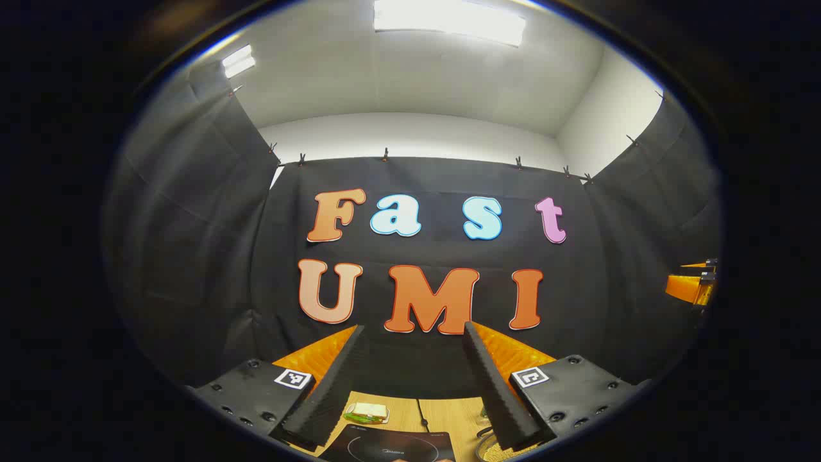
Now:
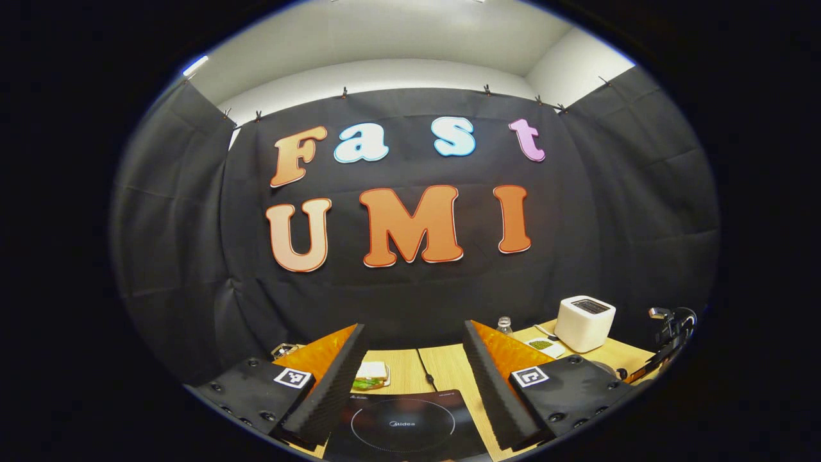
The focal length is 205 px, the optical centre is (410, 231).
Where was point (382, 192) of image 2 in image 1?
[410, 269]
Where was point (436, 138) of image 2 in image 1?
[466, 220]
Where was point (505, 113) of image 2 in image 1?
[533, 191]
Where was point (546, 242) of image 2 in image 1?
[554, 320]
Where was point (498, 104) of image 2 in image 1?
[528, 180]
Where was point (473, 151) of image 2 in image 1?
[498, 235]
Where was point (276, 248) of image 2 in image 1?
[303, 296]
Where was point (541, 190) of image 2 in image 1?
[556, 273]
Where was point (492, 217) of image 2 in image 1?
[507, 298]
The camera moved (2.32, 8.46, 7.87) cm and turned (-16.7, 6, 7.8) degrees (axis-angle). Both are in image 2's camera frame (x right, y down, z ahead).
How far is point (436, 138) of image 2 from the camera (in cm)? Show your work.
In image 1: (466, 220)
Lens distortion: too large to triangulate
Depth by eye: about 71.4 cm
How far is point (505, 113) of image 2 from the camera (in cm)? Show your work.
In image 1: (533, 191)
Lens distortion: too large to triangulate
Depth by eye: about 74.4 cm
